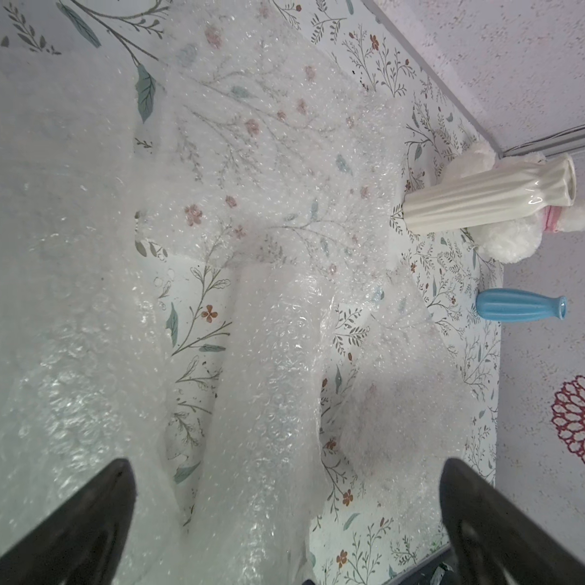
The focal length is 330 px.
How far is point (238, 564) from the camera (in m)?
0.222
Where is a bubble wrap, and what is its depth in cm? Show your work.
Pixel: (273, 173)
Edge pixels: (247, 261), (302, 36)
Span in the image = sqrt((302 - 247)^2 + (261 - 36)^2) = 232 px
Physical span: about 23.1 cm
Depth = focal length * physical span / span in the image = 330 * 23.1 / 232 = 32.9 cm
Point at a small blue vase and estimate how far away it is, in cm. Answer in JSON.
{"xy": [507, 305], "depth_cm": 59.0}
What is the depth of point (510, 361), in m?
0.753
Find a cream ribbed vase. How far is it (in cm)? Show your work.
Pixel: (504, 193)
Edge pixels: (484, 172), (495, 222)
Span in the image = sqrt((495 - 484)^2 + (222 - 172)^2) = 51 px
Physical span: about 5.8 cm
Depth = focal length * physical span / span in the image = 330 * 5.8 / 51 = 37.5 cm
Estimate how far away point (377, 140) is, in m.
0.413
